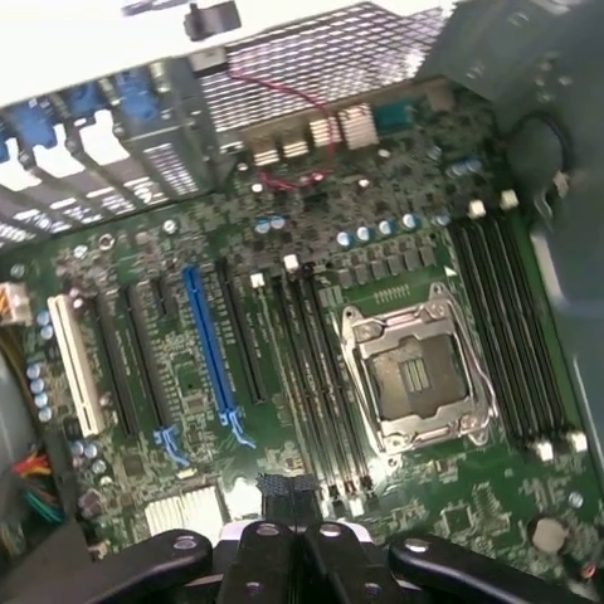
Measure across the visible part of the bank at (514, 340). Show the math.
Physical size ≈ 13.9 cm
Endpoints: (481, 219), (542, 438)
Size in the image = √((542 - 481)² + (438 - 219)²) = 227 px
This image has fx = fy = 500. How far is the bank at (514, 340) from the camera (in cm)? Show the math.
Distance from the camera = focal length · physical size / size in the image = 500 · 13.9 / 227 = 30.6 cm
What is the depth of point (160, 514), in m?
0.30
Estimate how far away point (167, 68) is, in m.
0.19
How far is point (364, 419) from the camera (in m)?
0.31
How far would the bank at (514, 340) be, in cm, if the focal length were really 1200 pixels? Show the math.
Distance from the camera = focal length · physical size / size in the image = 1200 · 13.9 / 227 = 73.5 cm
